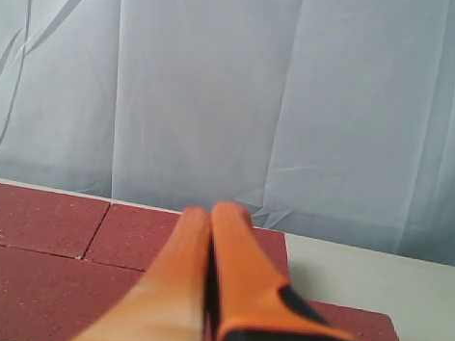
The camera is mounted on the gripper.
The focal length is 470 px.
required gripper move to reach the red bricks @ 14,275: left: 204 mm, then down: 257 mm, then forward: 308 mm
